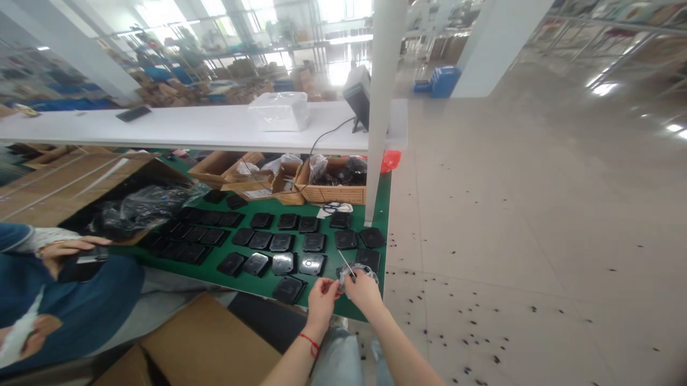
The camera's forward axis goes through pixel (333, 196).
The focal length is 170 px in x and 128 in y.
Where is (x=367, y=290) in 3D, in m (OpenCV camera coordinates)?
(0.081, 0.296, 0.402)

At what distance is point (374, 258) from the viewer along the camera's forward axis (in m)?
0.60

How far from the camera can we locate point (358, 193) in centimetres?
65.7

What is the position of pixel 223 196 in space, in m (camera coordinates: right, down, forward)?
(-0.615, 0.007, 0.955)

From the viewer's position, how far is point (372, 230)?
0.68m

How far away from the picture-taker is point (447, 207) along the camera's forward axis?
1.52 metres

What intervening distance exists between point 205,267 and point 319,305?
0.56 meters

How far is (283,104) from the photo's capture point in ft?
1.23

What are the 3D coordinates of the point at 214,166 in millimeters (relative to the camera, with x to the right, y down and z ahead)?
(-678, -220, 977)

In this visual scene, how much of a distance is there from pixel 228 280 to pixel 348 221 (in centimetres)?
53.0

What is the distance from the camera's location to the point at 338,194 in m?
0.71

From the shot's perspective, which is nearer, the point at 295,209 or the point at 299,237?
the point at 299,237

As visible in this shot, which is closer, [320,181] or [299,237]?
[299,237]

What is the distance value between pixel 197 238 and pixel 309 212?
0.50m

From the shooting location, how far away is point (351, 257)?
60.1 centimetres

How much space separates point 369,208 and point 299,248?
1.188ft

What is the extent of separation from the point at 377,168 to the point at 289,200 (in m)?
0.50

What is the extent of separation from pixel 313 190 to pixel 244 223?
0.39 metres

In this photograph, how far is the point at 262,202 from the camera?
895 millimetres

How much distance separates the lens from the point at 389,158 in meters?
0.81
